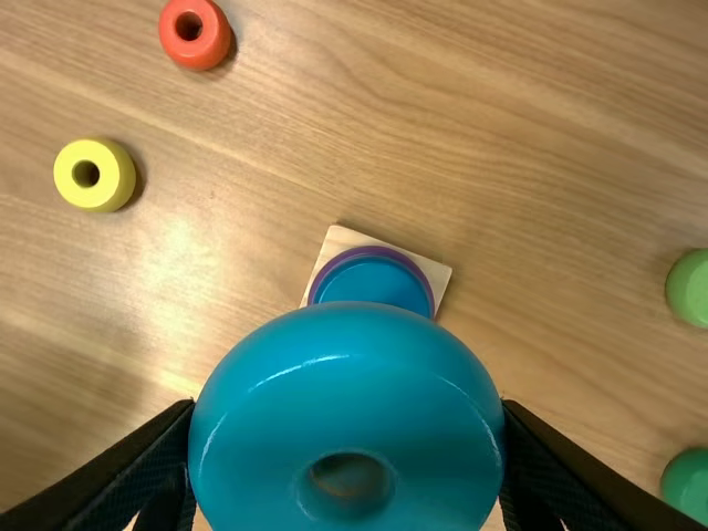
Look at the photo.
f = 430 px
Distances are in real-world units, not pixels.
Euclidean the point at (490, 229)–the point at (44, 415): 0.34 m.
the point at (51, 185) depth estimate: 0.29 m.
farthest of the point at (284, 63) and the point at (527, 426): The point at (284, 63).
measured depth of the point at (646, 280): 0.29 m.
viewer distance to the point at (490, 229): 0.29 m.
the point at (51, 185) → the point at (284, 63) length: 0.18 m.
